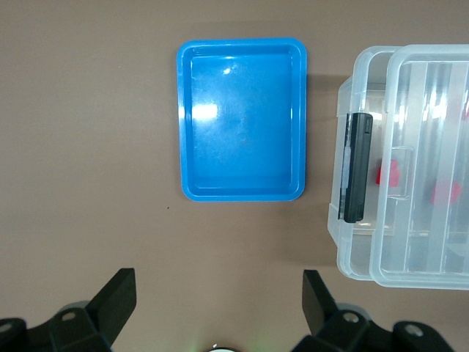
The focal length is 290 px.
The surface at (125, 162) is 0.0 inches above the table.
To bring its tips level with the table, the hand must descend 18.7 inches.
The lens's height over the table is 24.7 inches.
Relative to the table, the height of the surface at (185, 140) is 0.8 inches.
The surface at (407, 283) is 6.9 inches above the table.
